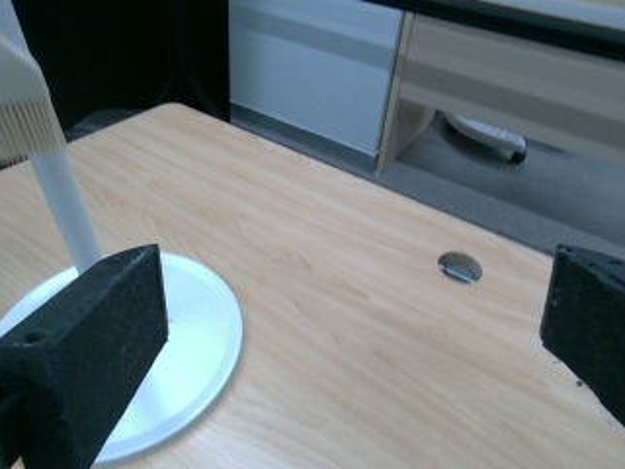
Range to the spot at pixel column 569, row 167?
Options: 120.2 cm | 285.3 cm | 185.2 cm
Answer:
185.2 cm
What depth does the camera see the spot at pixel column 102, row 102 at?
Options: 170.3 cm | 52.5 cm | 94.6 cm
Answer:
170.3 cm
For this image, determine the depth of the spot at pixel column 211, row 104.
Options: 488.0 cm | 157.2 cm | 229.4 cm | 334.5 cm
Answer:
157.2 cm
